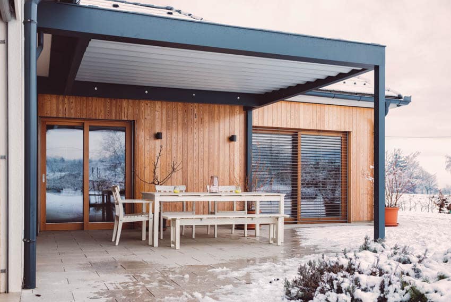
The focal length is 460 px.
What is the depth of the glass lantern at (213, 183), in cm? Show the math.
Edge pixels: (213, 175), (213, 192)
True size ≈ 26.8 cm
Apparent size = 192 - 175 = 17 px
Distance = focal length × true size / apparent size = 460 × 26.8 / 17 = 725.2 cm
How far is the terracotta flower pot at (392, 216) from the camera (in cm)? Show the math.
Edge pixels: (391, 206), (391, 226)
True size ≈ 40.0 cm
Apparent size = 226 - 206 = 20 px
Distance = focal length × true size / apparent size = 460 × 40.0 / 20 = 920.0 cm
